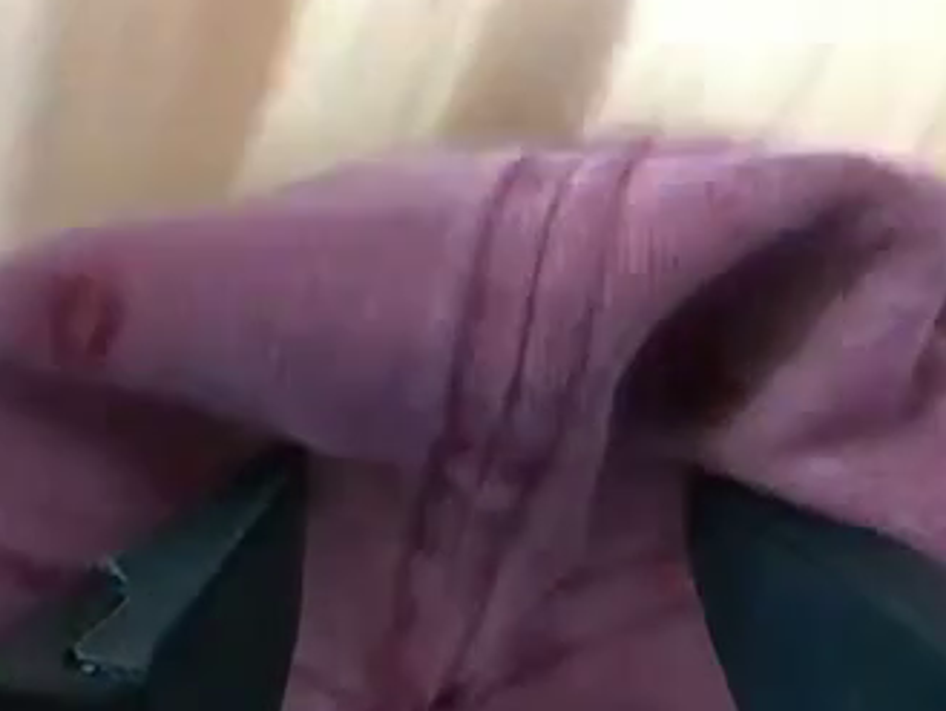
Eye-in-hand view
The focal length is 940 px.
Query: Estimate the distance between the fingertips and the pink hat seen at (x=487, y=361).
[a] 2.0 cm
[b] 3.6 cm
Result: a
